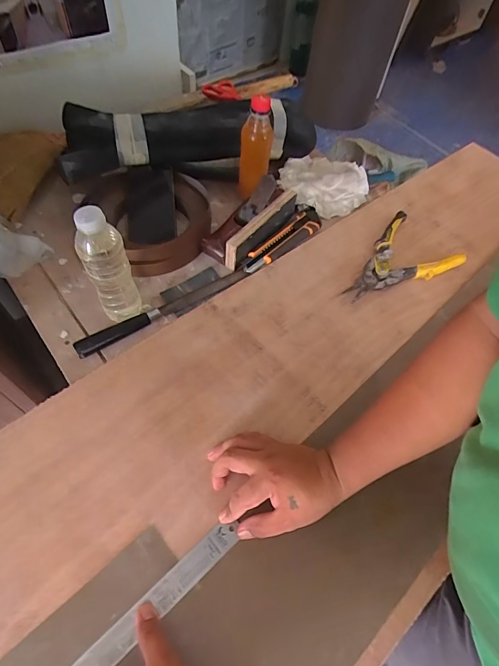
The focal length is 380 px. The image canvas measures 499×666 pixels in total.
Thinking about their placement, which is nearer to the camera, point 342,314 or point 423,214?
point 342,314

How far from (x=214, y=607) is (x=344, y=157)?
1.120 meters

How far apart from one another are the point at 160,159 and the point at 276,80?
42.3 centimetres

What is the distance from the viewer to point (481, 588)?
0.877ft

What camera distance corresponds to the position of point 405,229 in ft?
2.330

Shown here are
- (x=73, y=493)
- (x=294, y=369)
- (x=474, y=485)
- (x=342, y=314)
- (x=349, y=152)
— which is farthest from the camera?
(x=349, y=152)

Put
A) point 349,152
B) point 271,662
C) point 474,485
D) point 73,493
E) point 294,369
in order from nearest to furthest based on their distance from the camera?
point 474,485 → point 271,662 → point 73,493 → point 294,369 → point 349,152

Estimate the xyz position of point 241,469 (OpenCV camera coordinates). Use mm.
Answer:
(-9, 151, 425)

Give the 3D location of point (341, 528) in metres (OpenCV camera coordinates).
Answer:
(0.106, 0.227, 0.445)

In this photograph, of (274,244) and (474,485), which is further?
(274,244)

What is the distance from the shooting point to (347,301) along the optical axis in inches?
23.84

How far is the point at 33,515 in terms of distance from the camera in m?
0.428

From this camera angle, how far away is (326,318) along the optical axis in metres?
0.593

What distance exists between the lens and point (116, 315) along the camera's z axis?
0.561m

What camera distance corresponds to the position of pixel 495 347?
364 millimetres

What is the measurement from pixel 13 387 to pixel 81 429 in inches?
8.34

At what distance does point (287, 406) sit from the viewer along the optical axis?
0.512 m

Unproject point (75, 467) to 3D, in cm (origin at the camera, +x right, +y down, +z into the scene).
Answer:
(-20.7, 16.0, 45.6)

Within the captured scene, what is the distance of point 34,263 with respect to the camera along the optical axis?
0.603m

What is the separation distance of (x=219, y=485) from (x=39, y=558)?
201mm

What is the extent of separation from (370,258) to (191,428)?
0.401m

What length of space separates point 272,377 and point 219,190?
402 millimetres

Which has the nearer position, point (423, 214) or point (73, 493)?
point (73, 493)
